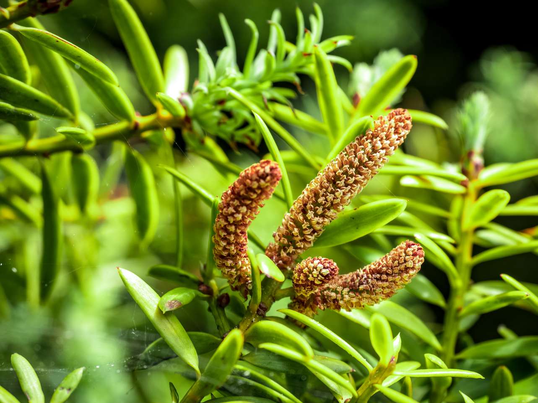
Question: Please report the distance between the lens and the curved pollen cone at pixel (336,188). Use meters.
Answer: approximately 0.063 m

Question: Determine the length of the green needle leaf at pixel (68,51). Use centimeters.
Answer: approximately 1.1 cm

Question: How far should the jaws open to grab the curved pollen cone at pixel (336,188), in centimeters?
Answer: approximately 0.4 cm

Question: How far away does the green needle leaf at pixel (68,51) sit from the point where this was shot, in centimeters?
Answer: approximately 6.5 cm

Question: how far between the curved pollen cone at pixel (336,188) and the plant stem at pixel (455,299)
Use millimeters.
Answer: approximately 28 mm

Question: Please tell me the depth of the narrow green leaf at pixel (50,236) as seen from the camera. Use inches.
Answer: approximately 3.2 in

